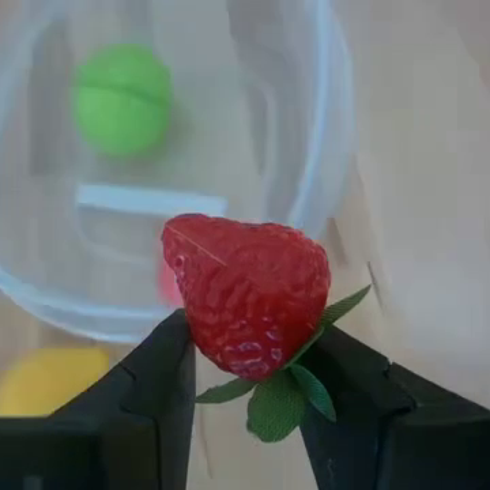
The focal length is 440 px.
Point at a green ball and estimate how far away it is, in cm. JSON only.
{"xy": [121, 90], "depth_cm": 19.3}
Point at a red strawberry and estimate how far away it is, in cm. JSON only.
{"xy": [252, 267], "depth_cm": 8.7}
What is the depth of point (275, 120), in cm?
21.4
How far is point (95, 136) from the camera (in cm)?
20.5
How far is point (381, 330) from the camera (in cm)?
18.2
